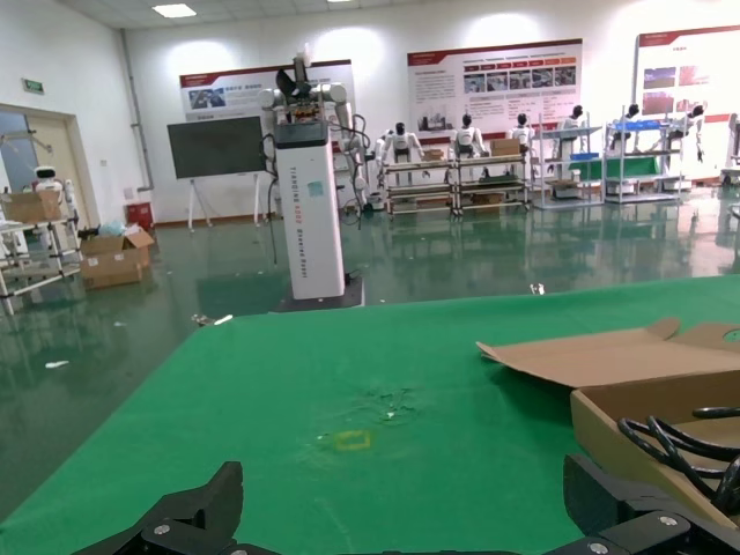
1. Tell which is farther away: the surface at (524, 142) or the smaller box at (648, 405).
The surface at (524, 142).
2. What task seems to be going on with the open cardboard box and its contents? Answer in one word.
Unpacking
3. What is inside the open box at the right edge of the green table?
Black cables are inside the open box.
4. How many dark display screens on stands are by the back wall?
There is one dark display screen on a stand.
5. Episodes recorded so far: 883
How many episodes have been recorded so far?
So far, 883 episodes have been recorded.
